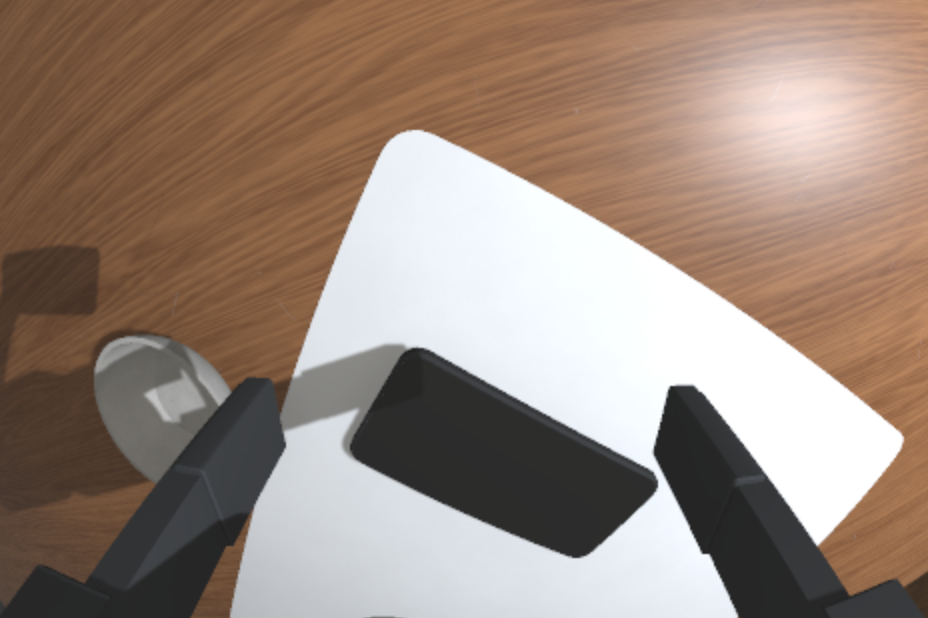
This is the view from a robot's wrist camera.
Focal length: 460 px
> How far ahead of the fingertips, in the direction they point, is the phone in metres? A rough figure will do. Digits only.
0.09
> How far ahead of the fingertips, in the direction they point, is pixel (81, 315) in metres? A rough figure will do. Digits only.
0.11
> How far ahead of the fingertips, in the direction they point, is the bowl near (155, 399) in metres? A rough figure will do. Digits only.
0.10
> How far ahead of the fingertips, in the direction they point, is pixel (25, 221) in metres? A rough figure will do. Digits only.
0.11
> How far ahead of the fingertips, in the direction they point, is pixel (785, 269) in metres? A rough figure will do. Digits only.
0.09
> The phone is on the left or the right of the end effector?
right
> Pixel (785, 269) right of the gripper? True or false?
true
